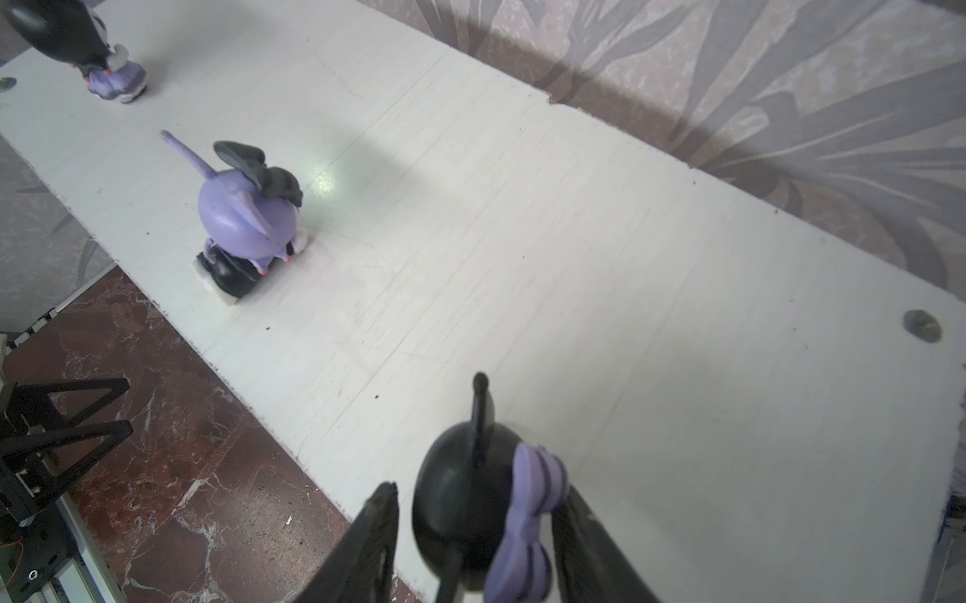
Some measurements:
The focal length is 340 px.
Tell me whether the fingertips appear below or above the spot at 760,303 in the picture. below
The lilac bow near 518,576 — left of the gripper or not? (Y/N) N
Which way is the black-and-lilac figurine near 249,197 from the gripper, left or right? left
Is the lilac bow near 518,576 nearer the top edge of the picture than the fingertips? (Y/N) N
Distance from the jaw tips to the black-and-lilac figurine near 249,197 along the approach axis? 6.5 cm
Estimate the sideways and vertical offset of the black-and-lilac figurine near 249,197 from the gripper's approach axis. left by 7.8 cm, up by 6.4 cm
